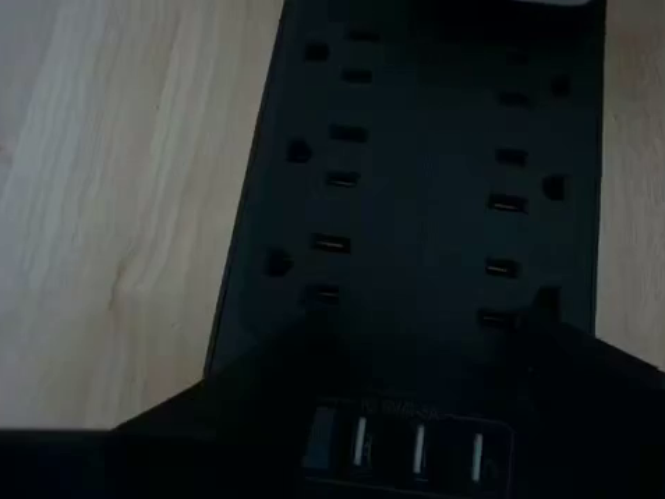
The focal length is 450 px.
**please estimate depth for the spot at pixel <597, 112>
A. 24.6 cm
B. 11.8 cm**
B

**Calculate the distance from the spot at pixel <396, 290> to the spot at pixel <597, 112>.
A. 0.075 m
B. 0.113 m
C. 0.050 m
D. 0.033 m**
A

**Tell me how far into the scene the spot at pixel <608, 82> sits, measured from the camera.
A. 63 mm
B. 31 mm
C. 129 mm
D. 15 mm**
C

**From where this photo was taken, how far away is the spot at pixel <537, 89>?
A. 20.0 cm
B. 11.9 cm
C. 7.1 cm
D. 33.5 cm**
B

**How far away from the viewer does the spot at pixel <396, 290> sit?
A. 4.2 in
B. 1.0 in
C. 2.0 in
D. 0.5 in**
A

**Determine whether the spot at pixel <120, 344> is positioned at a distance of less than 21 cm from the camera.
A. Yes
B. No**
A

